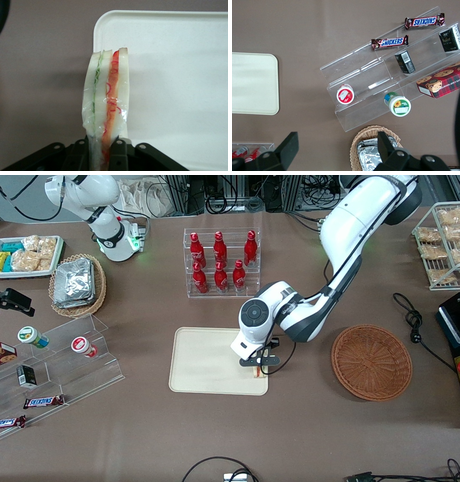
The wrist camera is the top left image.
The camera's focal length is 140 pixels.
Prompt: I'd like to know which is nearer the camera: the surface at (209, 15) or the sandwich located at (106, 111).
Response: the sandwich located at (106, 111)

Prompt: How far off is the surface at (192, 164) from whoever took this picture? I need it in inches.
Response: 9.9 in

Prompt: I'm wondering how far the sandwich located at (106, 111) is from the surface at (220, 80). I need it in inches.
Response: 7.7 in

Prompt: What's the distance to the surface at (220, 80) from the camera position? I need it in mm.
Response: 213 mm

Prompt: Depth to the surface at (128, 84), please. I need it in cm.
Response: 13.4 cm

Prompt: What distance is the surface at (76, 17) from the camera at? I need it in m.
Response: 0.219 m

